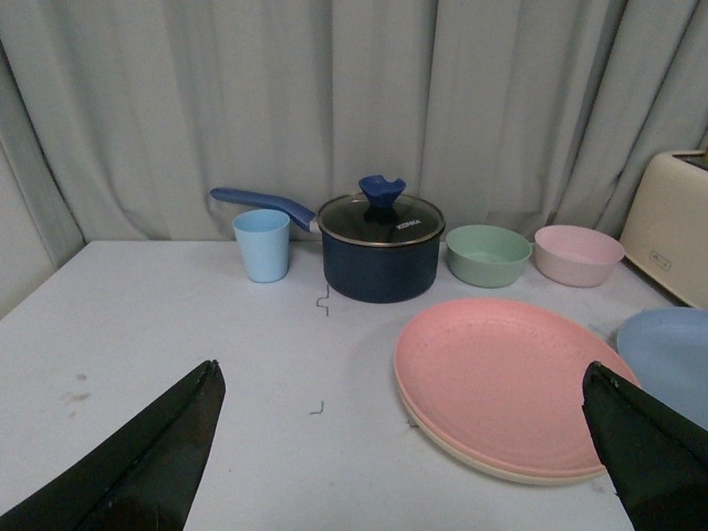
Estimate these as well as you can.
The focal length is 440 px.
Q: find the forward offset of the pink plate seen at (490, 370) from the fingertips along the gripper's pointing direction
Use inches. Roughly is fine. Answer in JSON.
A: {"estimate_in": 11}
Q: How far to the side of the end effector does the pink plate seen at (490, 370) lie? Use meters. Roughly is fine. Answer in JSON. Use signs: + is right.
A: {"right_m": 0.13}
